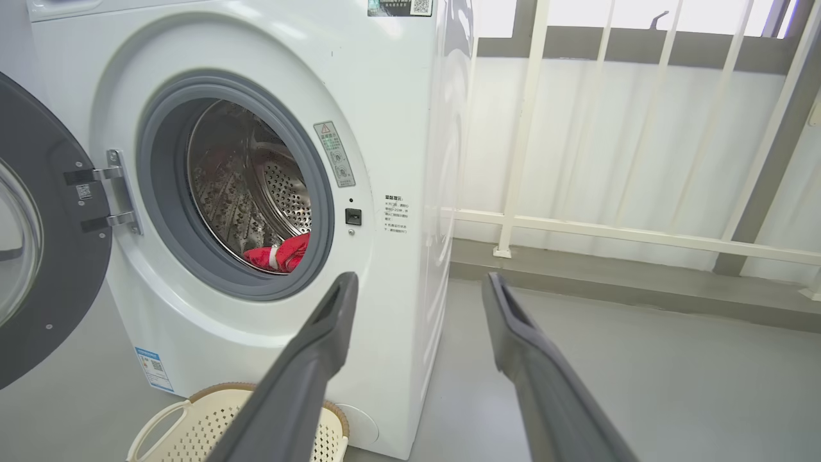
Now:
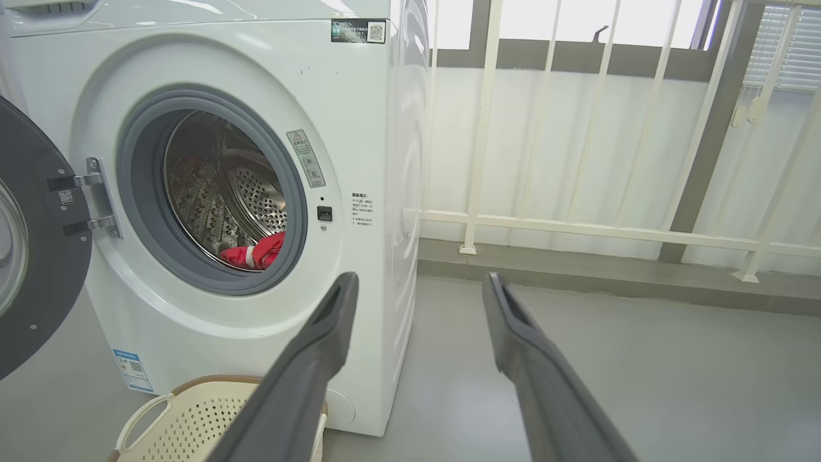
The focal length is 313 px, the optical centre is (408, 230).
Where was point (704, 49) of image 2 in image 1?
[779, 37]
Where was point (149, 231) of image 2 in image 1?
[169, 228]
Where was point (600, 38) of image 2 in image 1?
[659, 25]
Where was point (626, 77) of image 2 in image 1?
[689, 68]
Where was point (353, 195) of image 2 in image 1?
[386, 197]
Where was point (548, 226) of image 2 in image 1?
[592, 231]
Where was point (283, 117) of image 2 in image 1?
[311, 107]
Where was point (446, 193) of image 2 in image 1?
[481, 192]
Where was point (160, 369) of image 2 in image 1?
[180, 373]
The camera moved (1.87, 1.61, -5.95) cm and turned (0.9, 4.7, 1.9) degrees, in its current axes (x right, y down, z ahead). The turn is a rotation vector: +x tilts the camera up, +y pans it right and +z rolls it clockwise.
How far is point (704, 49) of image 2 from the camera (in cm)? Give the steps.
In image 1: (779, 37)
Lens distortion: too large to triangulate
Depth: about 101.4 cm
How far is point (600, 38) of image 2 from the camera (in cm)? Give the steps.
In image 1: (659, 25)
Lens distortion: too large to triangulate
Depth: about 104.0 cm
